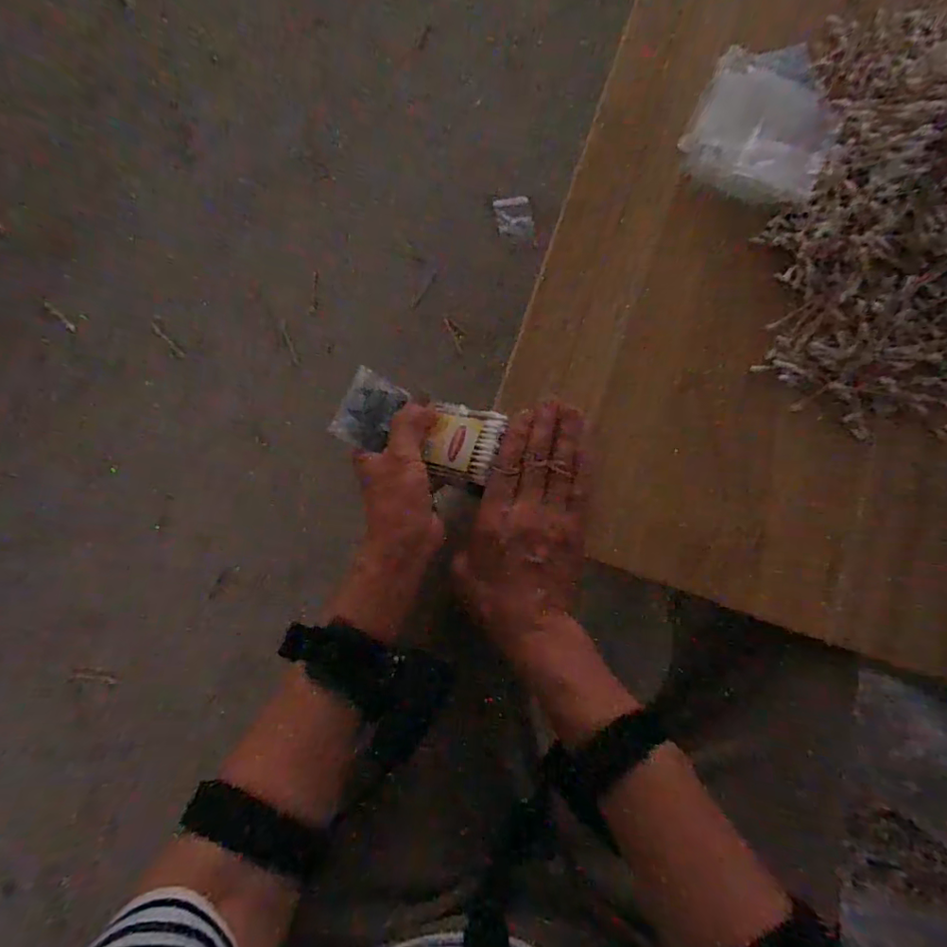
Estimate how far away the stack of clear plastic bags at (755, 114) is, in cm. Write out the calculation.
Endpoints: (755, 53), (755, 205)
True size ≈ 13.0 cm
Size in the image = 205 − 53 = 152 px
Focal length ≈ 540 px
Depth = focal length × true size / size in the image = 540 × 13.0 / 152 = 46.2 cm
